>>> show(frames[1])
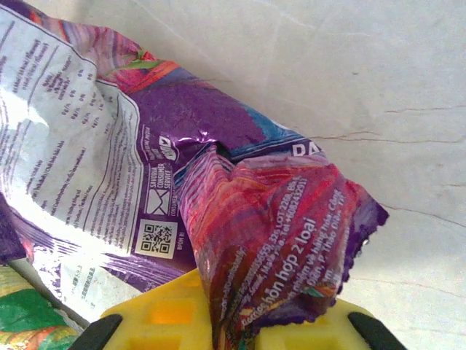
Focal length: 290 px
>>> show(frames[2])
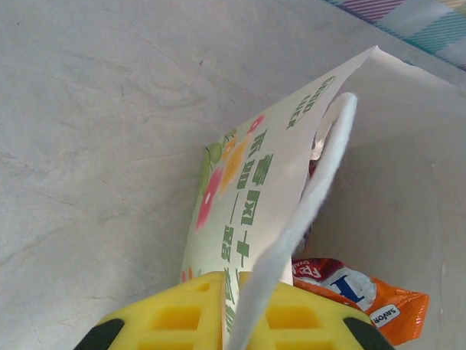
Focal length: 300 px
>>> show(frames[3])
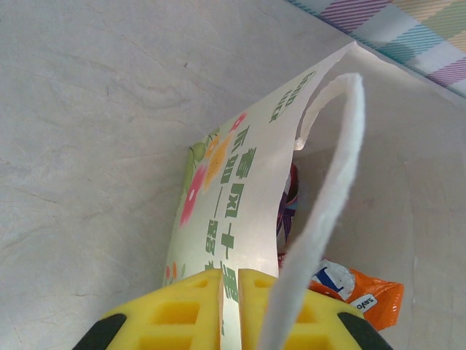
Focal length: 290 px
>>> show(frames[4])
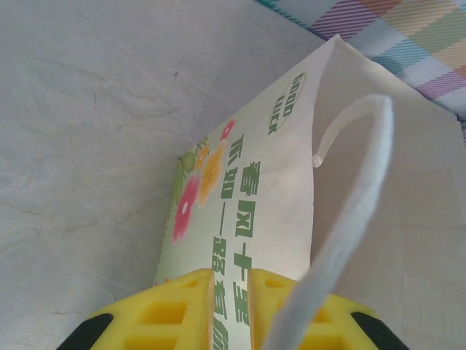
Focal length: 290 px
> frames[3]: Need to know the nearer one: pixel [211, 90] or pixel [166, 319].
Pixel [166, 319].
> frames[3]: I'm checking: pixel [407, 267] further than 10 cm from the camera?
Yes.
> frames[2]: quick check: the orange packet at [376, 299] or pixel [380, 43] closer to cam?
The orange packet at [376, 299].
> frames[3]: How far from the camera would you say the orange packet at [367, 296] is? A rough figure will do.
18 cm.
